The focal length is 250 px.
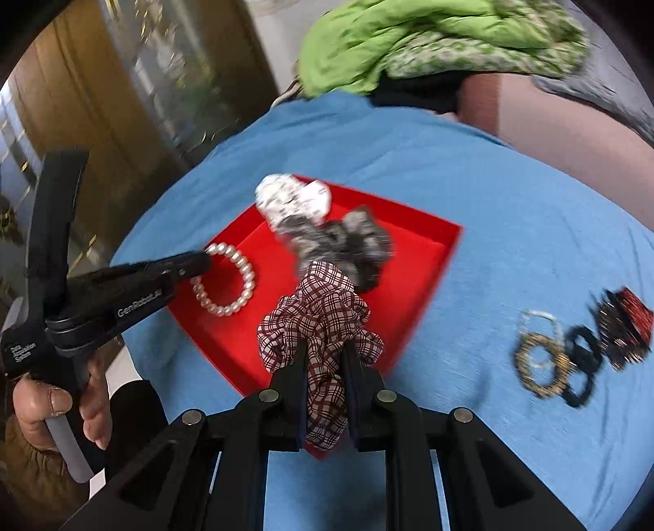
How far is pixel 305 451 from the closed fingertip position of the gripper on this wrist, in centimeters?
9.9

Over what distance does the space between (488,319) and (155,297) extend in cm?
25.4

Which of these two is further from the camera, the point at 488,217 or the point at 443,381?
the point at 488,217

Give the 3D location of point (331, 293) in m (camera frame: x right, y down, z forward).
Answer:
(0.005, 0.007, 0.137)

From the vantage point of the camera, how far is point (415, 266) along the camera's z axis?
0.777ft

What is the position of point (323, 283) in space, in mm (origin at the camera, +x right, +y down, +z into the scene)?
(0, 1, 141)

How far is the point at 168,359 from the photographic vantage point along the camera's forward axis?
0.756 feet

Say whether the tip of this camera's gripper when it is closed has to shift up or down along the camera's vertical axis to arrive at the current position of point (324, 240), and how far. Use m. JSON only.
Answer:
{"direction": "up", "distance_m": 0.070}

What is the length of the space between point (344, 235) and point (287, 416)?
6.87 inches

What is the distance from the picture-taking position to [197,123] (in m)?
0.77

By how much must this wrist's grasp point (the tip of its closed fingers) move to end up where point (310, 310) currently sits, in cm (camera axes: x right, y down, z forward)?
(-0.8, -2.1, 0.4)

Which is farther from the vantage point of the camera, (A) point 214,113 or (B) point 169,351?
(A) point 214,113

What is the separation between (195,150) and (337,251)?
963 millimetres

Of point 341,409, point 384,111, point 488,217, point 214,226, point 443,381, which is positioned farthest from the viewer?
point 384,111

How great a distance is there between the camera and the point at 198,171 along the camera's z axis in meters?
0.49

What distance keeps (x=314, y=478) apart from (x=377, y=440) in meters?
0.13

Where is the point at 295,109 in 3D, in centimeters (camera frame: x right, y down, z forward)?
(-7.9, -49.3, 59.3)

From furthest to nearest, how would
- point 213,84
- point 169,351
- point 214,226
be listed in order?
point 213,84 → point 214,226 → point 169,351

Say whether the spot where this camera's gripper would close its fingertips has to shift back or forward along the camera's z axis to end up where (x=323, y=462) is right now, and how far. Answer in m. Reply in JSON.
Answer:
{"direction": "forward", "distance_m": 0.022}

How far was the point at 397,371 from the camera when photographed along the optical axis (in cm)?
18.4

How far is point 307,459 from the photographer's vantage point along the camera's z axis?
155 mm

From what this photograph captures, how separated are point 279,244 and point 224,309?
0.327 feet

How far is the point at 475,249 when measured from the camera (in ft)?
0.77

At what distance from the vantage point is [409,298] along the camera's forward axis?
0.22m

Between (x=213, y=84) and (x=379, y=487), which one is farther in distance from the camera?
(x=213, y=84)

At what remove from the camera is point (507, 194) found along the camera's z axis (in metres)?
0.28

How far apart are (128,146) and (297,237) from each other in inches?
35.27
